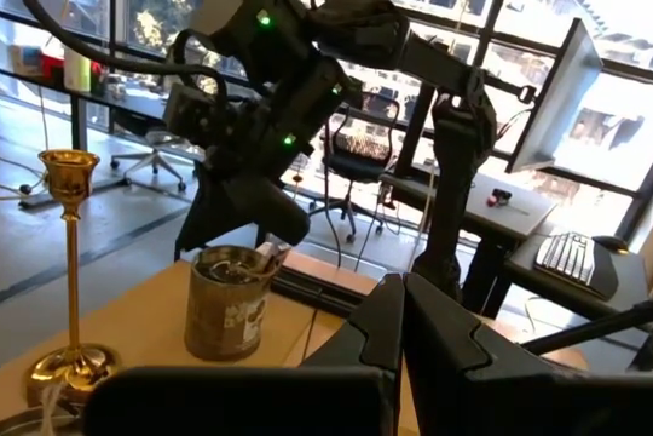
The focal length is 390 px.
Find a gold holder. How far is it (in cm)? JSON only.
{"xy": [81, 363], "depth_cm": 31.8}
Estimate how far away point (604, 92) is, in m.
3.127
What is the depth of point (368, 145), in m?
3.247
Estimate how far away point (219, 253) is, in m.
0.394
